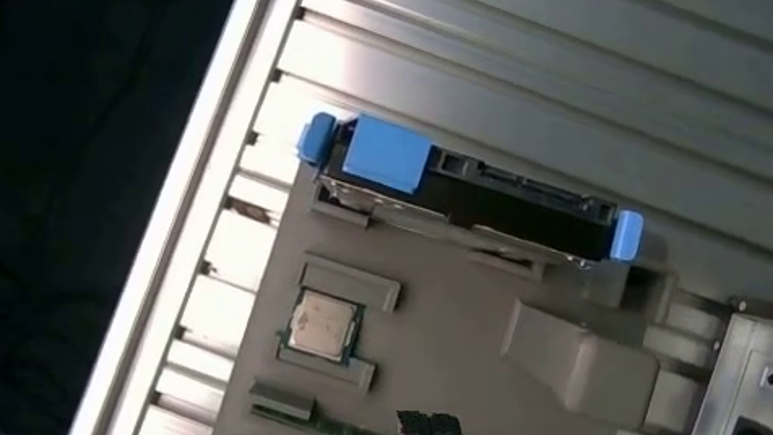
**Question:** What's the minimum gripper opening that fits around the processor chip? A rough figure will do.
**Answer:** 3 cm

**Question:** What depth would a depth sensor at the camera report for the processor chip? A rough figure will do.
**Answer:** 35 cm

